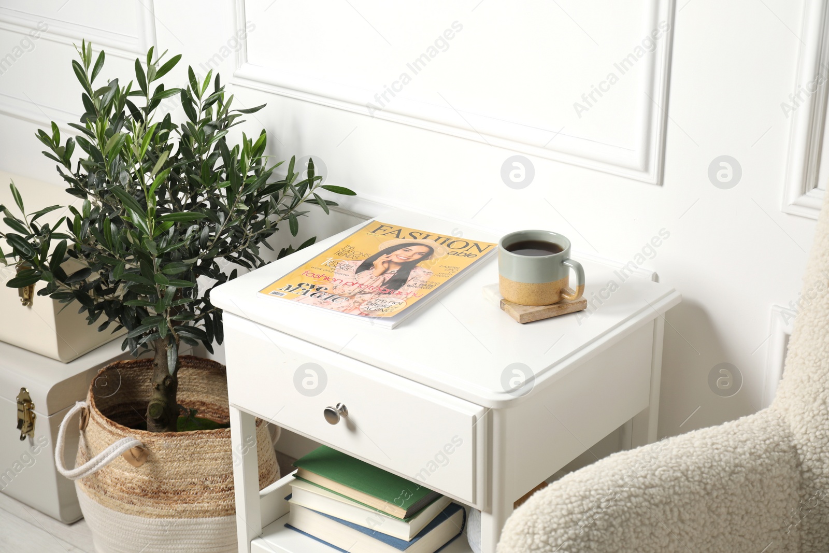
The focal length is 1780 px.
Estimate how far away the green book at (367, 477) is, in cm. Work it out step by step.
Endpoints: (302, 457), (424, 507)
True span ≈ 17.3 cm
Apparent span = √((424 - 302)² + (507 - 457)²) = 132 px
Depth = focal length × true span / apparent span = 1780 × 17.3 / 132 = 233.3 cm
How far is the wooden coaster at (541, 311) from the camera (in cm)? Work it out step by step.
Endpoints: (482, 291), (585, 308)
True span ≈ 12.9 cm
Apparent span = √((585 - 482)² + (308 - 291)²) = 104 px
Depth = focal length × true span / apparent span = 1780 × 12.9 / 104 = 220.8 cm
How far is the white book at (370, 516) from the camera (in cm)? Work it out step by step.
Endpoints: (289, 484), (449, 504)
True span ≈ 21.1 cm
Apparent span = √((449 - 289)² + (504 - 484)²) = 161 px
Depth = focal length × true span / apparent span = 1780 × 21.1 / 161 = 233.3 cm
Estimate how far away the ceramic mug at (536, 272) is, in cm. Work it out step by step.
Endpoints: (498, 270), (583, 270)
True span ≈ 10.4 cm
Apparent span = 583 - 498 = 85 px
Depth = focal length × true span / apparent span = 1780 × 10.4 / 85 = 217.8 cm
